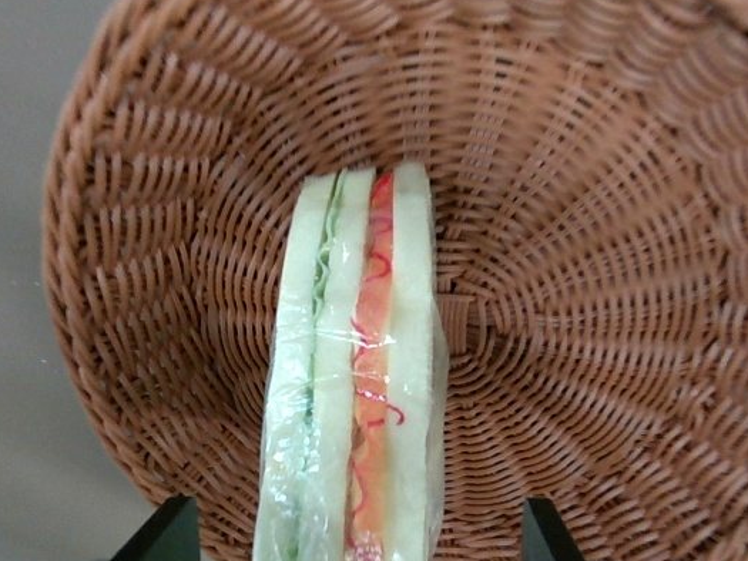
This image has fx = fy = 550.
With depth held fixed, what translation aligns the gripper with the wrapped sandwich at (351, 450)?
left by 0.4 centimetres, up by 1.7 centimetres
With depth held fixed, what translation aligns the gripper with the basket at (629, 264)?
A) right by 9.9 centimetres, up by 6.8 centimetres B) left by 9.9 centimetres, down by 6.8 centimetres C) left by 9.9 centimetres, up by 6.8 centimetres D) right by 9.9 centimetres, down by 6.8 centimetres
A
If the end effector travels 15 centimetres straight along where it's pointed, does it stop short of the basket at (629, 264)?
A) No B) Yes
A
